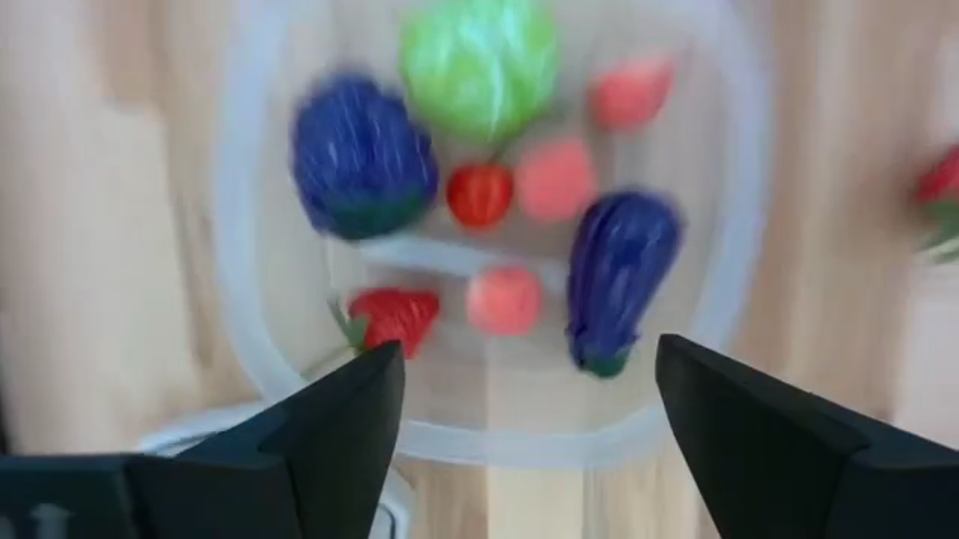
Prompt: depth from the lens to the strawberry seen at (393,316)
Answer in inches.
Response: 6.9in

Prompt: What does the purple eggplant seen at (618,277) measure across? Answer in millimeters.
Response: 31mm

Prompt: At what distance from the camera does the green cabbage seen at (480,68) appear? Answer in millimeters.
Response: 144mm

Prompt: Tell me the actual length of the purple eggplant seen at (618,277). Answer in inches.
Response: 2.6in

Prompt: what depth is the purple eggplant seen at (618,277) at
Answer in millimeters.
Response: 165mm

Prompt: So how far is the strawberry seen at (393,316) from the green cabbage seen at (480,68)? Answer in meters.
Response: 0.089m

